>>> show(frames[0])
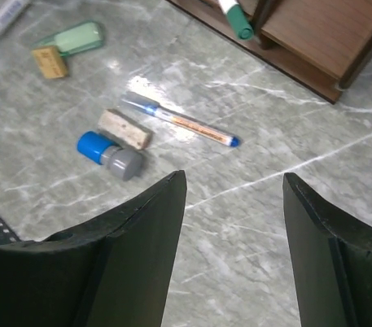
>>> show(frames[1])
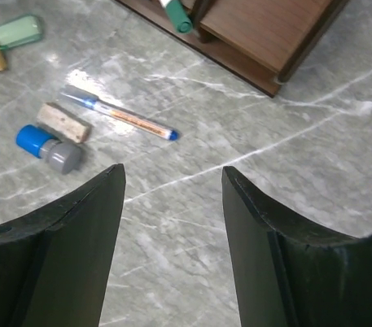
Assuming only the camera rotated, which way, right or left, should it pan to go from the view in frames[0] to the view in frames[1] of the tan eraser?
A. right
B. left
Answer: A
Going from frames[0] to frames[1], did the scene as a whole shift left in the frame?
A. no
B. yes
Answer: B
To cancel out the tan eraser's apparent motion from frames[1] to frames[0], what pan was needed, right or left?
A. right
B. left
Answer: A
